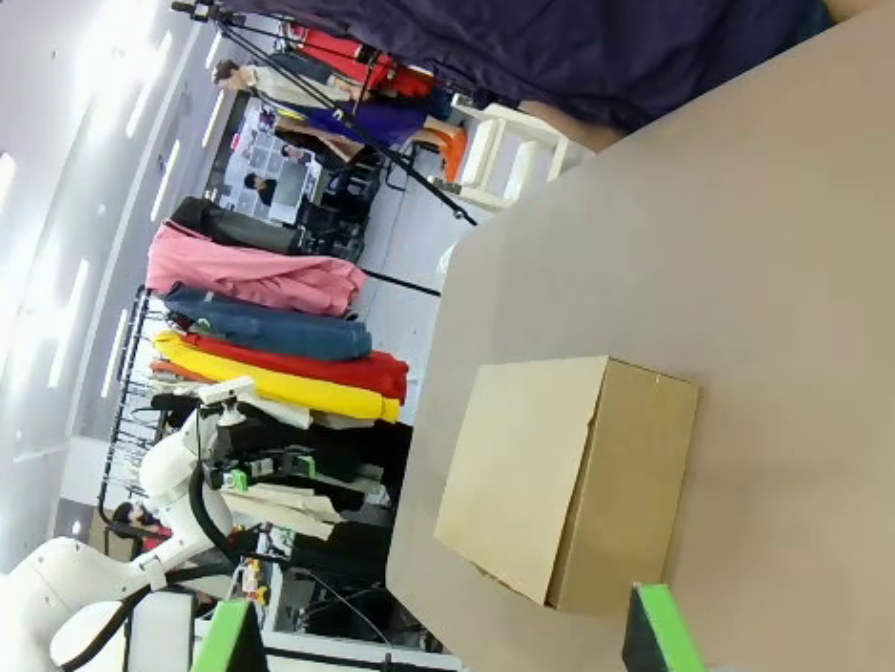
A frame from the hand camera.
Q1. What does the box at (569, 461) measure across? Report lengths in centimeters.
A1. 17.8 cm wide.

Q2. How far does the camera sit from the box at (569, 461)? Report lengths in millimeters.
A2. Roughly 483 mm from the viewpoint.

